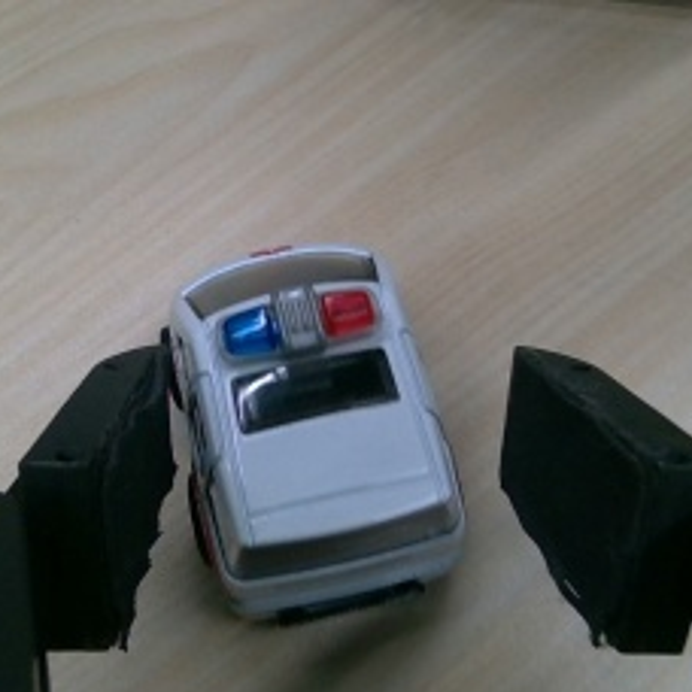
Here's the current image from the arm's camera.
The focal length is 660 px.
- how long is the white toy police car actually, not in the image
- Around 5.6 cm, longest side.
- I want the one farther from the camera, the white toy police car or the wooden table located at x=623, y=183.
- It's the wooden table.
